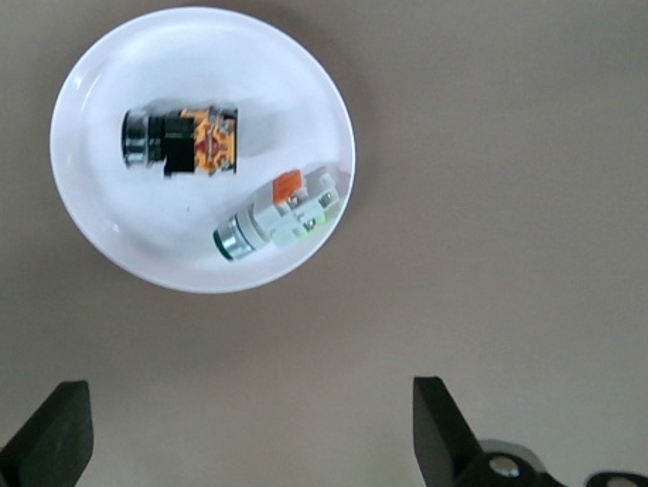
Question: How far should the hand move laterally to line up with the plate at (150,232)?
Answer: Roughly 7.9 centimeters left for the plate at (150,232).

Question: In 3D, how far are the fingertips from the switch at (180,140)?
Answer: Close to 18.2 centimeters.

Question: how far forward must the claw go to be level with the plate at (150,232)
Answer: I'd say 20.7 centimeters.

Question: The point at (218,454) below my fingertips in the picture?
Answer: Yes.

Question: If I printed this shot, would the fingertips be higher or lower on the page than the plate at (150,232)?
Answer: In the shot, the fingertips appear lower than the plate at (150,232).

